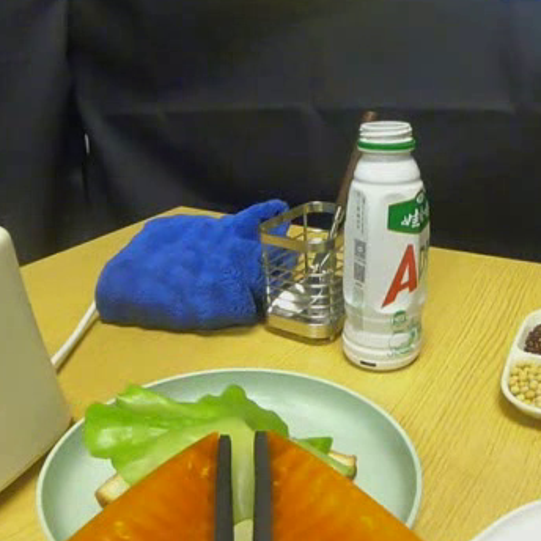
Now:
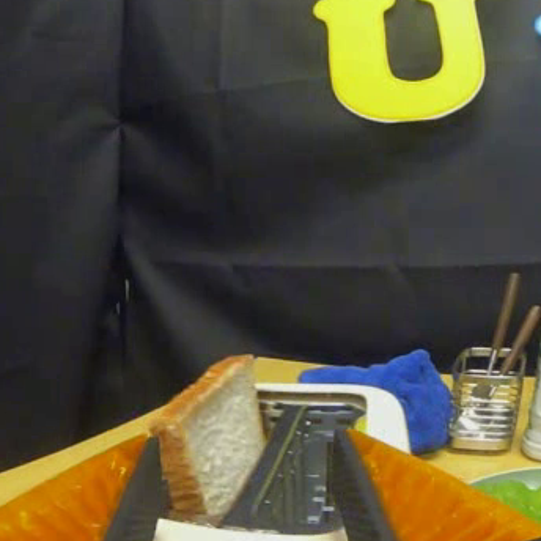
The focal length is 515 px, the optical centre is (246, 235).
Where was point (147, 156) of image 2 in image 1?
[90, 15]
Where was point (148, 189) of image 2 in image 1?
[92, 46]
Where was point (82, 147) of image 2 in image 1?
[26, 18]
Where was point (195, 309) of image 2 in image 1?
[138, 160]
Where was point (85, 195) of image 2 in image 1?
[33, 62]
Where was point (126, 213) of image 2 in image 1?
[77, 71]
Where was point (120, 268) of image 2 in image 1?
[75, 124]
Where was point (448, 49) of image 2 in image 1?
out of view
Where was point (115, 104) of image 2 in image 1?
out of view
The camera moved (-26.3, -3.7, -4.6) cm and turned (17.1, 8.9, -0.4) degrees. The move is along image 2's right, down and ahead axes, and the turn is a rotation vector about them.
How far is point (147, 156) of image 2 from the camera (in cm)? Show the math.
In image 1: (90, 15)
Lens distortion: too large to triangulate
Depth ≈ 103.4 cm
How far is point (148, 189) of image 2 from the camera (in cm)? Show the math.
In image 1: (92, 46)
Lens distortion: too large to triangulate
Depth ≈ 103.6 cm
